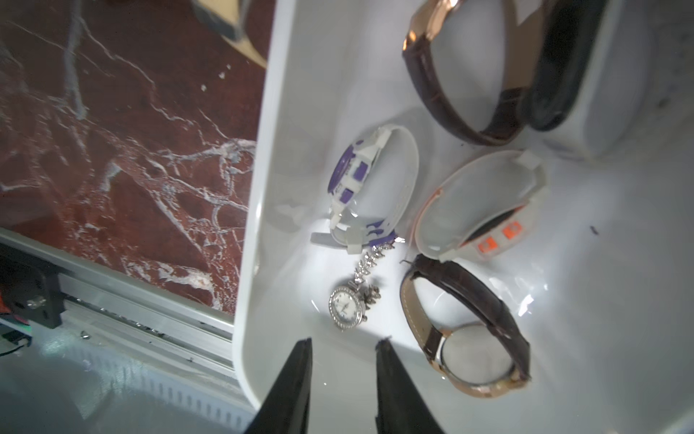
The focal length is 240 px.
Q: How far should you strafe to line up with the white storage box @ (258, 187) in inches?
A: 1.2 inches left.
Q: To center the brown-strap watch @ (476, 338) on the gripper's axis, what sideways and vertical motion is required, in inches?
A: 3.2 inches right and 1.6 inches down.
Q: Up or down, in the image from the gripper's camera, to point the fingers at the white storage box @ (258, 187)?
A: Up.
